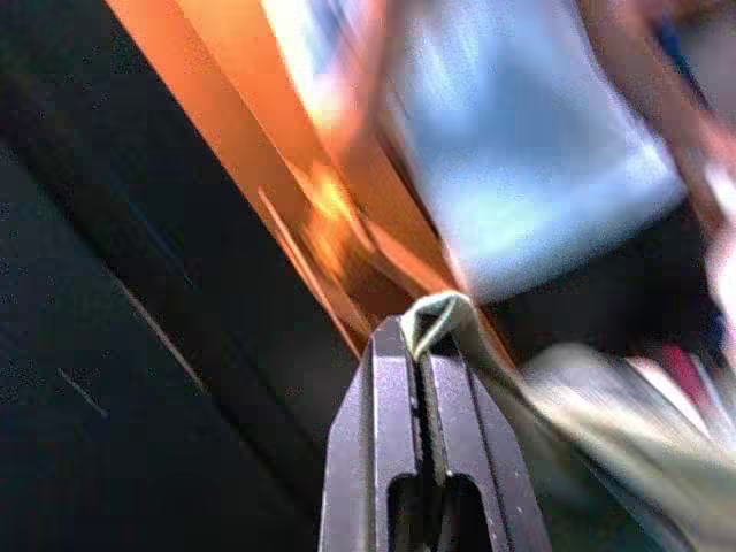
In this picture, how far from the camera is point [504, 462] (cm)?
7 cm.
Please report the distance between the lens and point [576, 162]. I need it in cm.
62 cm.
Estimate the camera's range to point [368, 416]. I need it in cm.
8 cm.
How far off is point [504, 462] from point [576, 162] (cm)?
63 cm.
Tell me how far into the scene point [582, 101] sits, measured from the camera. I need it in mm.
607 mm.
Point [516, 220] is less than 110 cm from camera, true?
Yes.
